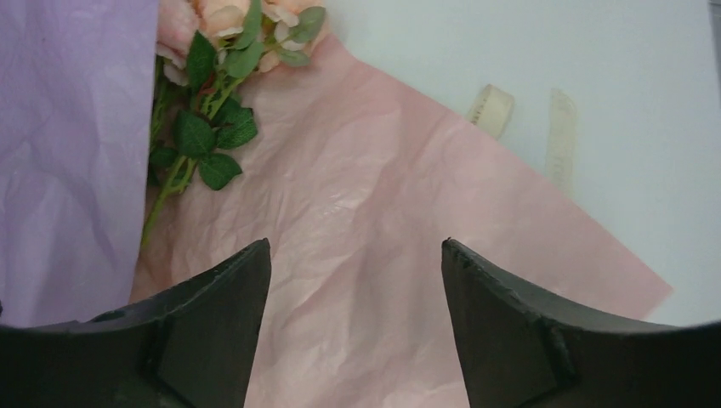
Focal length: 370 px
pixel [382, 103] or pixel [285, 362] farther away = pixel [382, 103]
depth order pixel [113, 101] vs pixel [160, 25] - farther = pixel [160, 25]
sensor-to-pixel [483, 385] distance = 10.1 centimeters
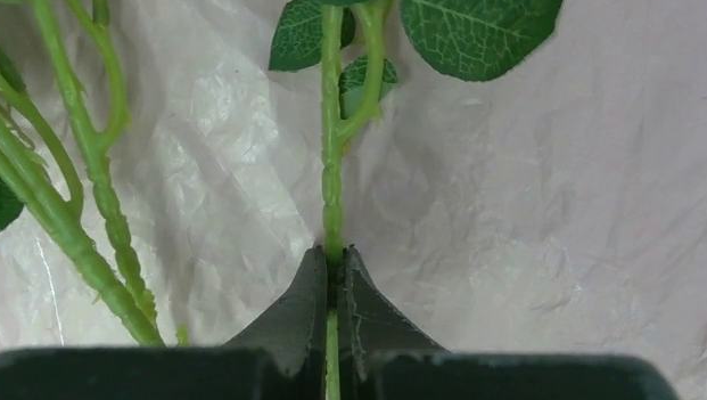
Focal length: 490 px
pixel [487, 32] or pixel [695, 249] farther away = pixel [695, 249]
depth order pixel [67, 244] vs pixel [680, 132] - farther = pixel [680, 132]
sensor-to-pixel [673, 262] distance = 14.8 centimeters
